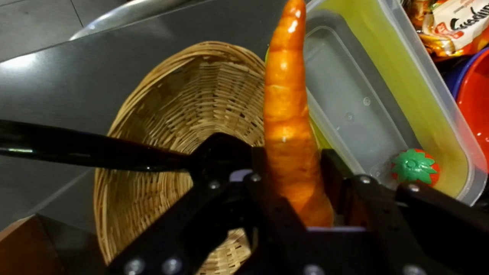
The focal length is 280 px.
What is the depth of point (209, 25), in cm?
26.0
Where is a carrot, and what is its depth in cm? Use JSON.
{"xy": [291, 146], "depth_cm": 15.2}
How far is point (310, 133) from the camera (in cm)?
15.9
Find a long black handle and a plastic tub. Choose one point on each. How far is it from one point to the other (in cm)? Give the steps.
Long black handle: at (34, 141), depth ≈ 16.6 cm
Plastic tub: at (381, 96), depth ≈ 30.8 cm
Difference across the image ≈ 27.8 cm
Depth difference = 30.8 - 16.6 = 14.2 cm
Straight-line distance = √(difference across the image² + depth difference²) = √(27.8² + 14.2²) = 31.2 cm
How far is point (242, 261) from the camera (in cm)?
25.1
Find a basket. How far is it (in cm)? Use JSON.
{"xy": [196, 98], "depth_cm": 23.8}
